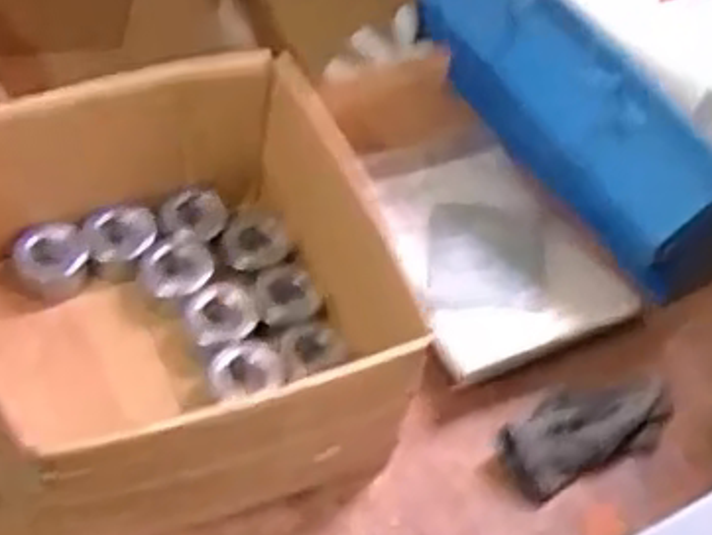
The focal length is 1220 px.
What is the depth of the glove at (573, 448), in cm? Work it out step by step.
Edge pixels: (504, 470), (663, 386)
Actual size ≈ 15.6 cm
Size in the image = √((663 − 504)² + (470 − 386)²) = 180 px
Depth = focal length × actual size ÷ size in the image = 1220 × 15.6 ÷ 180 = 105.7 cm
